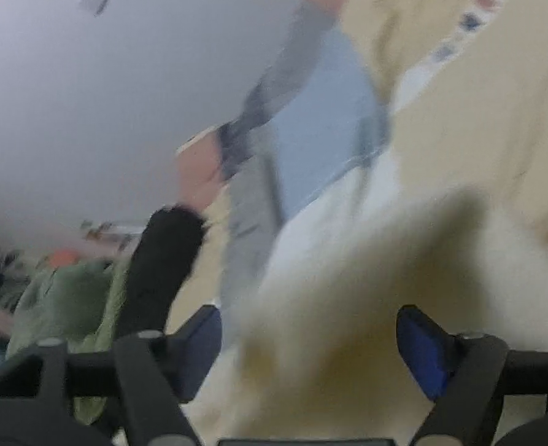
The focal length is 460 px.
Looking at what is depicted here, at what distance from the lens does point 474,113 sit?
9.12 inches

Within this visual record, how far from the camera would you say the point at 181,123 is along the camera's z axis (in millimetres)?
1784

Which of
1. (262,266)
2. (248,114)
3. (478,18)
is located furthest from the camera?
(248,114)

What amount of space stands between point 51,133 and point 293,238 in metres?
1.836

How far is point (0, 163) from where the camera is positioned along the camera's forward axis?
1.931 m

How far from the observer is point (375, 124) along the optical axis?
0.331m

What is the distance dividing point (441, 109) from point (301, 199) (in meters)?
0.168

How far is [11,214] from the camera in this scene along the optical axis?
2.131m

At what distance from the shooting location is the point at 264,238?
1.509 feet

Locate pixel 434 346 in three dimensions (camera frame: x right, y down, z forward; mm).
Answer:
(36, 29, 97)

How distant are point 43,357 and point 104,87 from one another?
1.823 metres

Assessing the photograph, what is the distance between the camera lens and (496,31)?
0.238m

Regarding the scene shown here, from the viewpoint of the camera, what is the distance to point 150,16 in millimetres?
1506

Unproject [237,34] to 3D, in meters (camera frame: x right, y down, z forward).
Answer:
(-0.141, -0.679, 1.549)

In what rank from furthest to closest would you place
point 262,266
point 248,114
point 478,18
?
point 248,114 > point 262,266 > point 478,18

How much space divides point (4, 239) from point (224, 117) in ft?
4.915

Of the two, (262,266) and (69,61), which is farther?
(69,61)

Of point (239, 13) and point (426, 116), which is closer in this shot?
point (426, 116)

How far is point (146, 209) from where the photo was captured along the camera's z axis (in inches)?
81.69

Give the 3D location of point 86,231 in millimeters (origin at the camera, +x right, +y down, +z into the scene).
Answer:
(-945, 45, 2160)

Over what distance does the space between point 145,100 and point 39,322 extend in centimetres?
114.5

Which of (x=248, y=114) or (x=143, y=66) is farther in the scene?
(x=143, y=66)

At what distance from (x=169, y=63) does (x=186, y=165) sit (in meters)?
0.993
